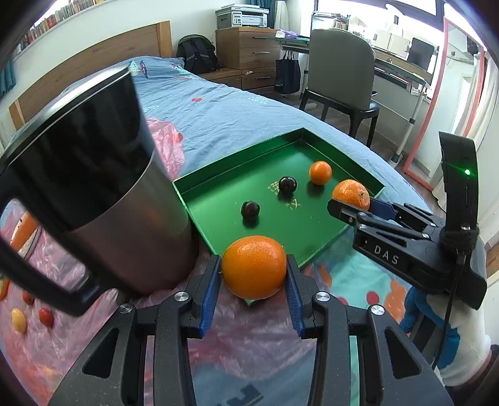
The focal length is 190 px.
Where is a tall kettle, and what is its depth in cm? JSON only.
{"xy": [94, 200], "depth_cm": 9.4}
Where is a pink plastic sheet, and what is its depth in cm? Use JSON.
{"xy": [255, 341], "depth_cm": 17.1}
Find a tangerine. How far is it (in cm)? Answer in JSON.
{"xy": [253, 262], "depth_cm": 9.6}
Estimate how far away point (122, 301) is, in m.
0.186
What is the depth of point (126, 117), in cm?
9.6
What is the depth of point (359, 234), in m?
0.121
